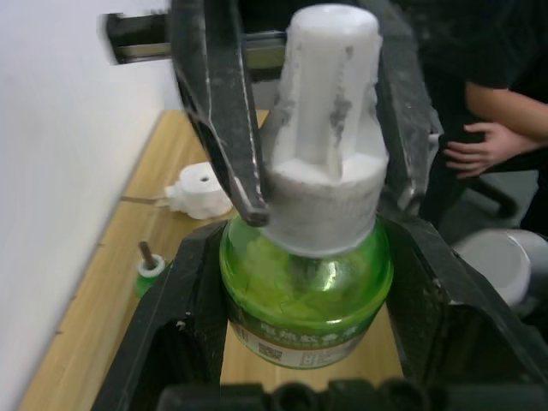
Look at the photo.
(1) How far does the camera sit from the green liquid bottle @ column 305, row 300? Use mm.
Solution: 68 mm
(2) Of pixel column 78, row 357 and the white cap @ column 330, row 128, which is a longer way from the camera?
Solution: pixel column 78, row 357
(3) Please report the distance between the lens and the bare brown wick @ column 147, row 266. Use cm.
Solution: 26 cm
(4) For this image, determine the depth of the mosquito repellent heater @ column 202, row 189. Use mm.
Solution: 342 mm
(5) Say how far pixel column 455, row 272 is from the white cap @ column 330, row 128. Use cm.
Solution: 4 cm
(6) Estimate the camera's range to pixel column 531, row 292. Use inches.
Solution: 12 in
